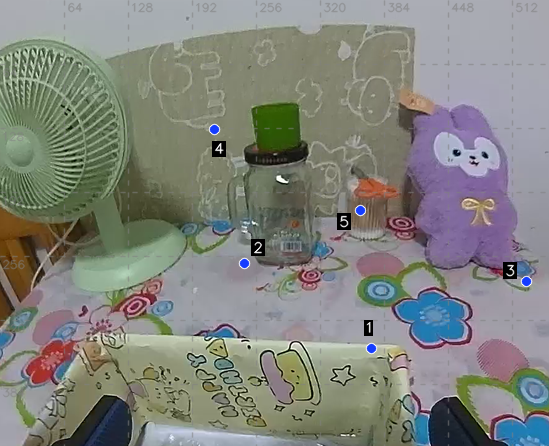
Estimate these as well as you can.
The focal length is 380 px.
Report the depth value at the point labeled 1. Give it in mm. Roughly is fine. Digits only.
190
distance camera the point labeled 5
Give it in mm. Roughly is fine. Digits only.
481
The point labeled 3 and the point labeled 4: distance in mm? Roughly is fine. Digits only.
462
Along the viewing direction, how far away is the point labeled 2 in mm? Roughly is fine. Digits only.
471
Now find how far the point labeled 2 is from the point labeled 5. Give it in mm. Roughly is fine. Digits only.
161
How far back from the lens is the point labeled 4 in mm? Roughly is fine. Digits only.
537
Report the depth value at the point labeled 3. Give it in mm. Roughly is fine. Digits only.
380
